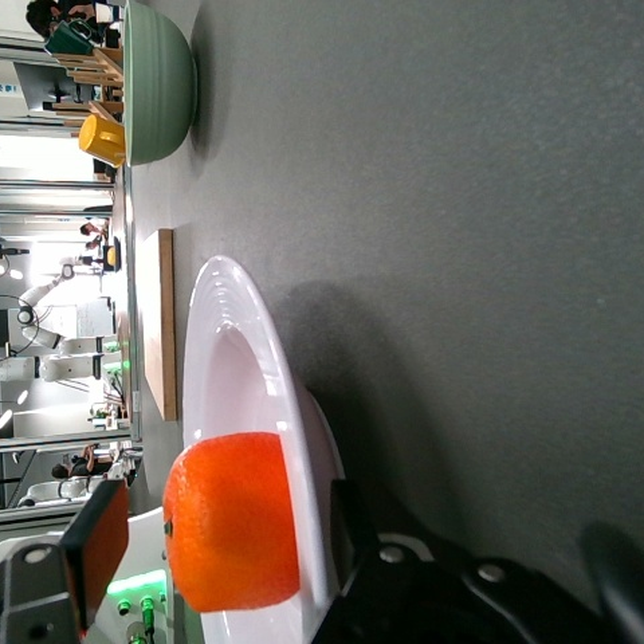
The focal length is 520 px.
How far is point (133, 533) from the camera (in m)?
0.725
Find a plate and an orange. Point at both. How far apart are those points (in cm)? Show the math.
Plate: at (242, 388), depth ≈ 26.6 cm
Orange: at (227, 502), depth ≈ 16.9 cm
Difference in the image plane ≈ 2.5 cm
Depth difference = 26.6 − 16.9 = 9.7 cm
Straight-line distance = √(difference in the image plane² + depth difference²) = √(2.5² + 9.7²) = 10.0 cm
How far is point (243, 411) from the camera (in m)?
0.270
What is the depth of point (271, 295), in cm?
26.8
